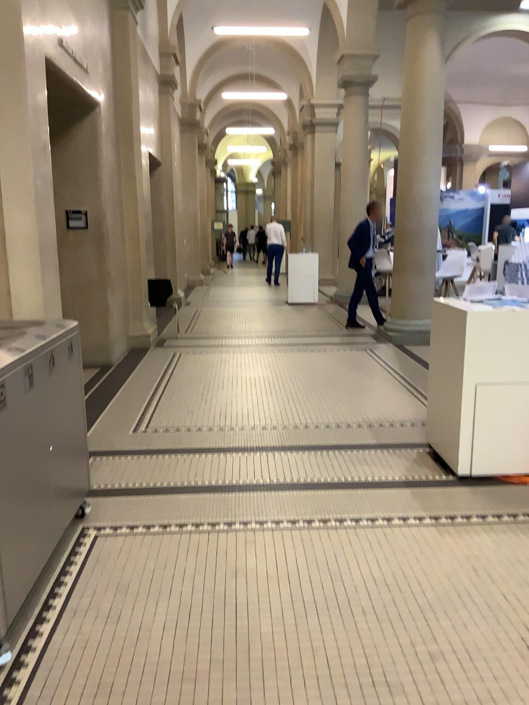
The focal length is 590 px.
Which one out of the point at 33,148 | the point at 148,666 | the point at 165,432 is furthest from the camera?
the point at 165,432

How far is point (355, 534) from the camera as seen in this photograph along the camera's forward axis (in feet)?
9.43

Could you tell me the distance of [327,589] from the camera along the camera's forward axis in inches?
95.1

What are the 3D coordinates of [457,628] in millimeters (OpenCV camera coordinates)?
(720, 1052, 2174)

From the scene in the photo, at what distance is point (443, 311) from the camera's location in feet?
12.1

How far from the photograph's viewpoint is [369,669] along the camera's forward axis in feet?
6.47

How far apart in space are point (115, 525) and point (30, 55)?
3084 mm

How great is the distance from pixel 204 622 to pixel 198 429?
2193 mm

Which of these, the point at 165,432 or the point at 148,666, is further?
the point at 165,432

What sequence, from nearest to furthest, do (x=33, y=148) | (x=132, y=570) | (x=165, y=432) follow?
(x=132, y=570) → (x=33, y=148) → (x=165, y=432)

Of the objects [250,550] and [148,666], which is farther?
[250,550]

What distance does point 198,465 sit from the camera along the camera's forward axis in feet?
12.2

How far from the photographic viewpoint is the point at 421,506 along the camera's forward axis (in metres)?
3.14

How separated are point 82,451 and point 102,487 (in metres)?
0.67

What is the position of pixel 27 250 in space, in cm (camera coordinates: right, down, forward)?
(-129, -52, 320)

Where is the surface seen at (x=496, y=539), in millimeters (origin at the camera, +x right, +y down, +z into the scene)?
(1121, 940, 2822)

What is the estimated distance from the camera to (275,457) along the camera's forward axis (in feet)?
12.7

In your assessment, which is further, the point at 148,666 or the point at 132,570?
the point at 132,570

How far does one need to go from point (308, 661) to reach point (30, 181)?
2.69 metres

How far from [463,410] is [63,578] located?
224 cm

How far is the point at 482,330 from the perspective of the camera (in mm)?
3240

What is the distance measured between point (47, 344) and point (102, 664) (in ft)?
4.01

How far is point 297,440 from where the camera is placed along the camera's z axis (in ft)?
13.6
